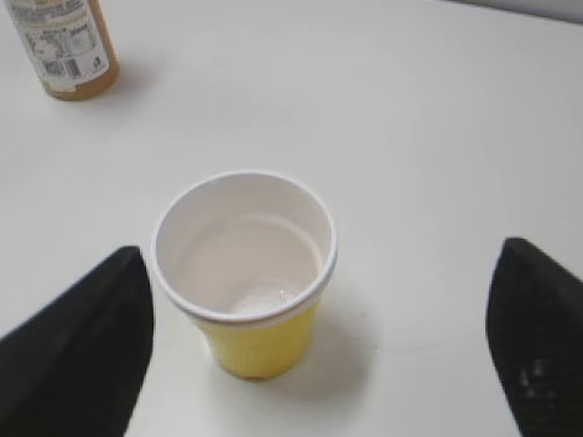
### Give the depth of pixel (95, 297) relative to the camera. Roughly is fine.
around 10 centimeters

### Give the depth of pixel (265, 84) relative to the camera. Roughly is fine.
around 41 centimeters

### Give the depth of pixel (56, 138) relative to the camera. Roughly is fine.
around 38 centimeters

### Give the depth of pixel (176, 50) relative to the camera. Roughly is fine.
around 43 centimeters

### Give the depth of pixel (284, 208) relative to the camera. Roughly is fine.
around 27 centimeters

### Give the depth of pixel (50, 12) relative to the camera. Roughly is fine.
around 35 centimeters

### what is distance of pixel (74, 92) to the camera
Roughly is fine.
around 40 centimeters

